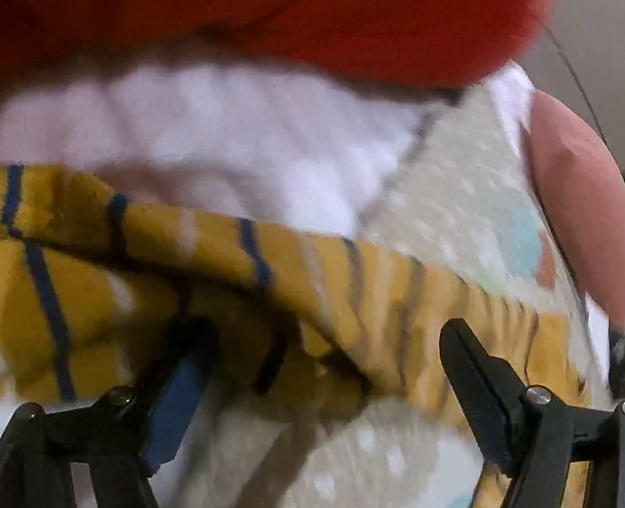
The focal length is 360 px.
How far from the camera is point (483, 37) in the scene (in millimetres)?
157

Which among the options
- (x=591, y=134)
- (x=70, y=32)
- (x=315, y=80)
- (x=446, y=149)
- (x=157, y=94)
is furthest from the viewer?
(x=591, y=134)

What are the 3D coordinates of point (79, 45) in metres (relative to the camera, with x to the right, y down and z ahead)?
(-0.102, -0.086, 0.108)

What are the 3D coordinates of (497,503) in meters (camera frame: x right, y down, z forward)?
(0.133, 0.189, 0.190)

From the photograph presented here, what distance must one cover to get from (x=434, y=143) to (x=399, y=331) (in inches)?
6.57

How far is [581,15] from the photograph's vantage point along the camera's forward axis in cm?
112.4

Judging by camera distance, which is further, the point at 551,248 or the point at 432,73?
the point at 551,248

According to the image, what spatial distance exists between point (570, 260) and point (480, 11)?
21.65 inches

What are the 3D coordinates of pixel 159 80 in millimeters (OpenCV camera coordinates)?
(-68, -74, 132)

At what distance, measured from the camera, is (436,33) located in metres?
0.15

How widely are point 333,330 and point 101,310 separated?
0.07m

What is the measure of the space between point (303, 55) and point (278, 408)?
0.16 metres

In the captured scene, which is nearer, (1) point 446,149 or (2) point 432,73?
(2) point 432,73

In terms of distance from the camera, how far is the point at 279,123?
166mm

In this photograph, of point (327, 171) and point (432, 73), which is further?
point (432, 73)

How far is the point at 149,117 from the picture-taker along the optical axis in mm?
126

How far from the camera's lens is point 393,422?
0.16 metres

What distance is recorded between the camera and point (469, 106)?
335mm

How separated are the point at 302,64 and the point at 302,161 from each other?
2.56 inches

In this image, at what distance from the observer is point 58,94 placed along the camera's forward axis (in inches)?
4.06

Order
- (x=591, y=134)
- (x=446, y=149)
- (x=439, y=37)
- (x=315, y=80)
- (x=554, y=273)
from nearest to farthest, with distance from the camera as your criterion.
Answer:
(x=439, y=37) < (x=315, y=80) < (x=446, y=149) < (x=554, y=273) < (x=591, y=134)

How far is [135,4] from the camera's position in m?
0.08

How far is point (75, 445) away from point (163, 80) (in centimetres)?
14.1
